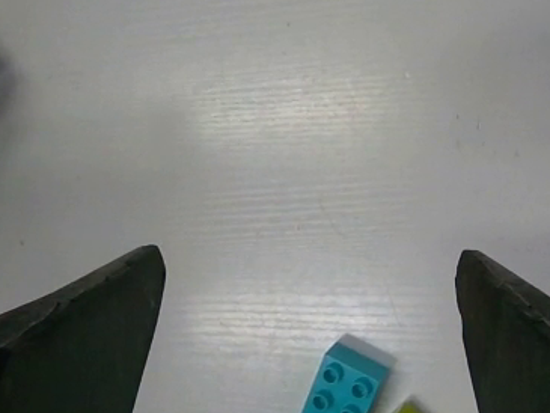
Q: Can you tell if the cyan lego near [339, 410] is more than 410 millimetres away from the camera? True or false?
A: false
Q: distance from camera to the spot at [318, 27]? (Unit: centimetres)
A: 30.7 centimetres or so.
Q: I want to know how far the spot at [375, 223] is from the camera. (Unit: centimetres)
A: It's about 30.6 centimetres away.
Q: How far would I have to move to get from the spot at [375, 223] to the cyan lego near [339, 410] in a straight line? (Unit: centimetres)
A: About 9.7 centimetres, straight-line.
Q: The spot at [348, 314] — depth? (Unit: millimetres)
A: It's 318 millimetres away.
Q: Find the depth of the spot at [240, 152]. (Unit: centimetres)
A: About 33.3 centimetres from the camera.
